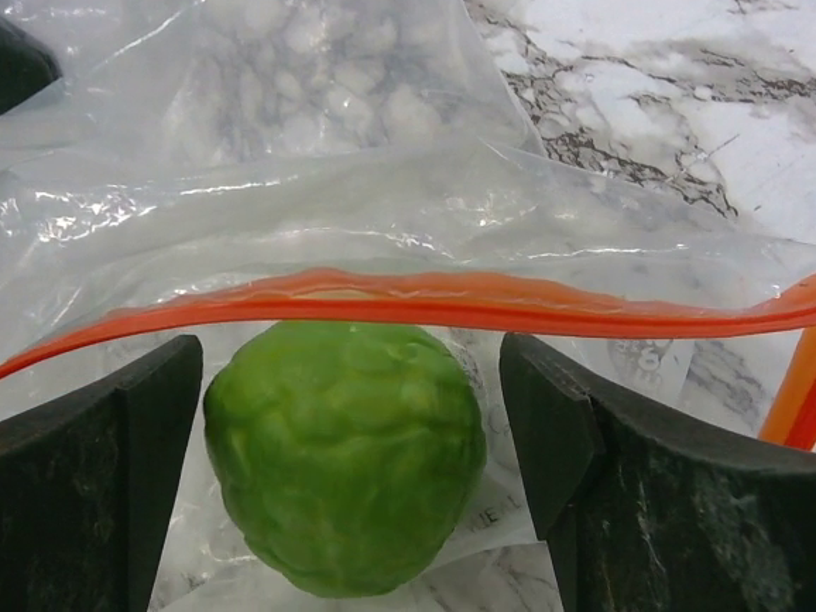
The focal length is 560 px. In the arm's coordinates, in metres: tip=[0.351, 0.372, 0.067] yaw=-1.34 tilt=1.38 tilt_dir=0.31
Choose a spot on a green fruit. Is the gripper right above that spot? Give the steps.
Green fruit: at (346, 441)
Going straight down, the gripper lands at: (349, 343)
Gap right in the image ≈ 0.010 m
Gap up in the image ≈ -0.030 m
Image right, in the arm's axes = (cos(yaw), sin(yaw)) = (cos(-1.34), sin(-1.34)) = (0.229, -0.973)
Image up, in the arm's axes = (-sin(yaw), cos(yaw)) = (0.973, 0.229)
Move = gap right × image right + gap up × image up = 0.010 × (0.229, -0.973) + (-0.030) × (0.973, 0.229) = (-0.027, -0.017) m
New position = tip + move = (0.351, 0.372) + (-0.027, -0.017) = (0.324, 0.355) m
Distance to move = √((-0.027)² + (-0.017)²) = 0.032 m
Lined up (within 0.02 m)? 0.032 ≥ 0.02, so no
